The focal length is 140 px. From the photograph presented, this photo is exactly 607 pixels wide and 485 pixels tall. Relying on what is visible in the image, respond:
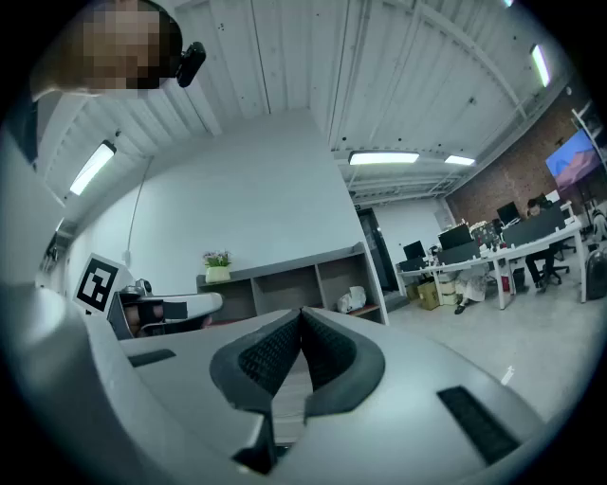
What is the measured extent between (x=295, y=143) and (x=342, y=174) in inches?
66.66

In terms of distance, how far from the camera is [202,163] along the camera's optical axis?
103.6cm

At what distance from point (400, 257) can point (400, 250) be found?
19.0 centimetres

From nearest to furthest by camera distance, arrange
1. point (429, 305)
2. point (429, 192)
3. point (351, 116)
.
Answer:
point (351, 116) < point (429, 305) < point (429, 192)

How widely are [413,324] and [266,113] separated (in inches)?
146.78

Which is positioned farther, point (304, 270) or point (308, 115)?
point (308, 115)

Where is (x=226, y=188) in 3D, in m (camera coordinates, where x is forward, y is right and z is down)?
(0.947, -0.580, -0.379)

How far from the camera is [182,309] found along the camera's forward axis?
0.123 meters

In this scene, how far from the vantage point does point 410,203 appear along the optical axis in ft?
12.980

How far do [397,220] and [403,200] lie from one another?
81.2 centimetres

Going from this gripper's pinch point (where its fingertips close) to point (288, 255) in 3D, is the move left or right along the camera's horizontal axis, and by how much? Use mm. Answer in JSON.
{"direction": "left", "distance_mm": 84}

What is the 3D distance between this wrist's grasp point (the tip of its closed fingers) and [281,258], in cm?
71.0

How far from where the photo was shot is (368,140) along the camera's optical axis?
1651mm

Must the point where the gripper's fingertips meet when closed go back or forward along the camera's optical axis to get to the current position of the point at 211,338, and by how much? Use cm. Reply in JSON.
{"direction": "back", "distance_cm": 4.6}

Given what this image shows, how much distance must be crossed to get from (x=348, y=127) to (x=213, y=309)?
2298 millimetres

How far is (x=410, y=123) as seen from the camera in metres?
1.526

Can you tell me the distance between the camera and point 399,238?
12.007ft

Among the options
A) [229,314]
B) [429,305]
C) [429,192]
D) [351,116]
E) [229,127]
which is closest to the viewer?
[229,314]

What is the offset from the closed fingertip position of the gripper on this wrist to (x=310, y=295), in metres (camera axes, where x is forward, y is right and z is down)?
(0.640, 0.039, 0.252)

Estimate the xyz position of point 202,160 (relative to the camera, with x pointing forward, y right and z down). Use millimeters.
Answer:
(1046, -936, -721)

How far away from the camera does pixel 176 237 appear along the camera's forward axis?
2.741 ft

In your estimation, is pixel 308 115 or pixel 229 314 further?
pixel 308 115

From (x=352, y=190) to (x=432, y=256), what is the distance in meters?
2.158

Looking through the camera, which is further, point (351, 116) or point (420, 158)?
point (420, 158)

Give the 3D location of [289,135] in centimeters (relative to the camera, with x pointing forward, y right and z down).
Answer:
(111.2, -13.4, -92.5)

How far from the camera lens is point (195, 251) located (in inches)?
31.85

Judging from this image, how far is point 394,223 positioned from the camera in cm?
379.6
